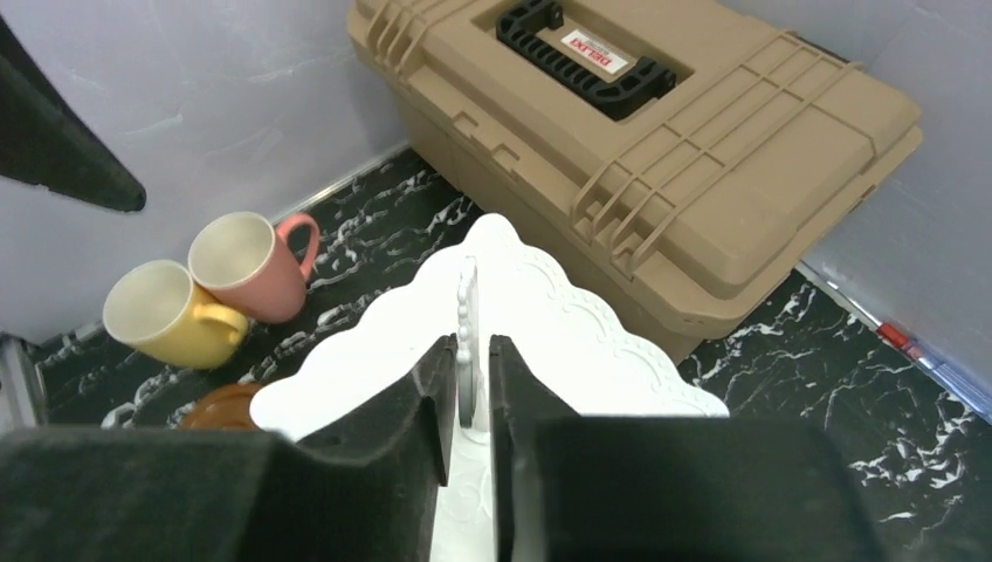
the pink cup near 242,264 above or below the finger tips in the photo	Above.
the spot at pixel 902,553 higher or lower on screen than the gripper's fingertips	Lower.
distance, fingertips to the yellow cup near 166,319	16.6 in.
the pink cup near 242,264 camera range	19.3 in.
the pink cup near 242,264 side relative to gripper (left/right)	Left.
